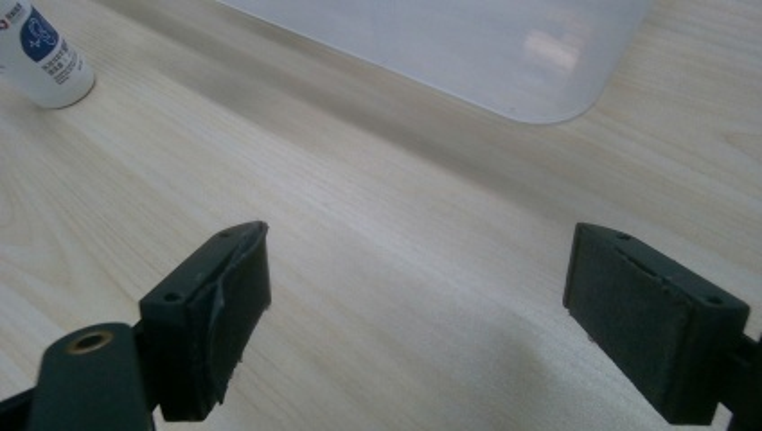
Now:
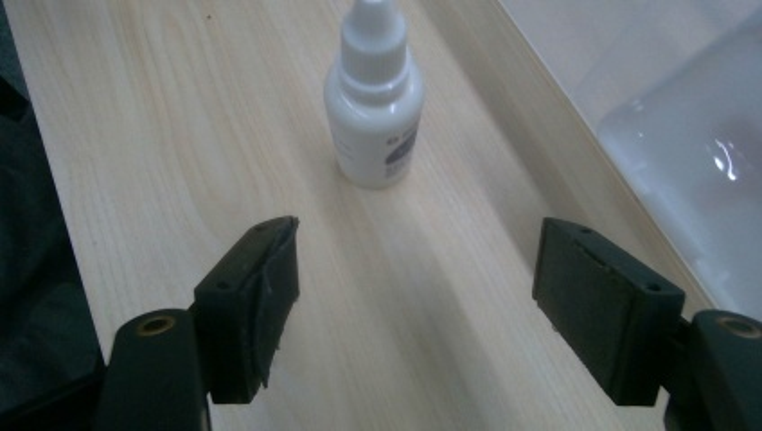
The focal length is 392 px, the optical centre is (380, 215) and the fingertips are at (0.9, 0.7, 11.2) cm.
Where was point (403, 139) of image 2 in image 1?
[18, 16]
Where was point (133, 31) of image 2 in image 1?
out of view
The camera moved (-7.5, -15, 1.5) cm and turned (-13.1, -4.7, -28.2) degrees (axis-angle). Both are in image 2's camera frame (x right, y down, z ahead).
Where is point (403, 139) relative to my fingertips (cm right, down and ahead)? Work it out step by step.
Same point in image 1: (18, 16)
Lens distortion: small
Without the rotation = (18, 16) rotated by (13.1, 4.7, 28.2) degrees = (180, -267)
Parallax in y = -267 - 139 = -406 px
Pixels from centre = -267 - 215 = -482 px
Depth = (focal length * move down - pixels from centre * move ahead) / parallax = (392 * (-15) - (-482) * 1.5) / (-406) = (-5880 - (-723)) / (-406) = -5157 / (-406) = 12.7 cm
Right of the camera = (x - centre x) * depth / focal length = (403 - 380) * 12.7 / 392 = 0.7 cm
Down from the camera = (y - centre y) * depth / focal length = (139 - 215) * 12.7 / 392 = -2.5 cm
From the fingertips = (right, down, depth) - fingertips = (0.7, -2.5, 12.7) - (0.9, 0.7, 11.2) = (-0.2, -3.2, 1.5) cm
Between the fingers? no
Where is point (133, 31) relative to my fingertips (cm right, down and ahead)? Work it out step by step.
Same point in image 1: out of view, so can't triangulate
Estimated depth ≈ 17.9 cm
Right of the camera ≈ -11.4 cm
Down from the camera ≈ -8.5 cm
From the fingertips = (right, down, depth) - fingertips = (-11.4, -8.5, 17.9) - (0.9, 0.7, 11.2) = (-12.3, -9.2, 6.7) cm
Between the fingers? no
